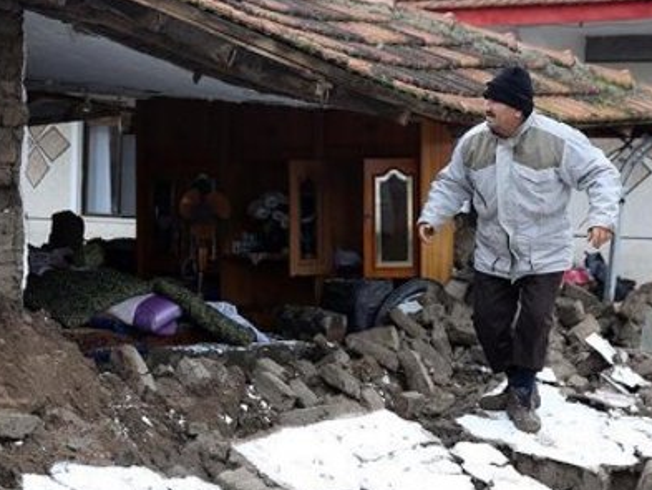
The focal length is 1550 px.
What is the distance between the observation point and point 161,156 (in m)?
11.6

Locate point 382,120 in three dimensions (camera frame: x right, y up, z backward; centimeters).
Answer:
(37, 81, -1010)

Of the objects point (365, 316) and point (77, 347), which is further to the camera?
point (365, 316)

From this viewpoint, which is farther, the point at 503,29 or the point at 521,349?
the point at 503,29

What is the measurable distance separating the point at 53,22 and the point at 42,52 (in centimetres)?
117

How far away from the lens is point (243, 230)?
36.1ft

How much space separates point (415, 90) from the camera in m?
8.87

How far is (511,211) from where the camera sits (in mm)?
7824

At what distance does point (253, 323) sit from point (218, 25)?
3.18 metres

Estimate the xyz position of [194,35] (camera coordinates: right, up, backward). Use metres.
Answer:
(-0.66, 1.05, -7.75)

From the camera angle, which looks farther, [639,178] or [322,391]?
[639,178]

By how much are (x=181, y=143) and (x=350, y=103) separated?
9.22ft

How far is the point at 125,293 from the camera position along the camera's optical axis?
30.5 feet

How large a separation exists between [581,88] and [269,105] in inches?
93.9

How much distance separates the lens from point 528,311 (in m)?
7.86

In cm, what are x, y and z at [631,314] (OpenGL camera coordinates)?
(216, -49, -1106)

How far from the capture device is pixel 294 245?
33.8 feet

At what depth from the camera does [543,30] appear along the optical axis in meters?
15.1

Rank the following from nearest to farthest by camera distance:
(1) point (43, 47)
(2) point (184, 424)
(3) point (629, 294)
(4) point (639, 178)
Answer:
(2) point (184, 424)
(1) point (43, 47)
(3) point (629, 294)
(4) point (639, 178)

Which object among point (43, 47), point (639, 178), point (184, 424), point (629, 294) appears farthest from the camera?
point (639, 178)

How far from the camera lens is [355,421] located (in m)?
7.80

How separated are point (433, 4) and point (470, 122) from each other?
6467 mm

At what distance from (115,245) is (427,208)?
15.9 ft
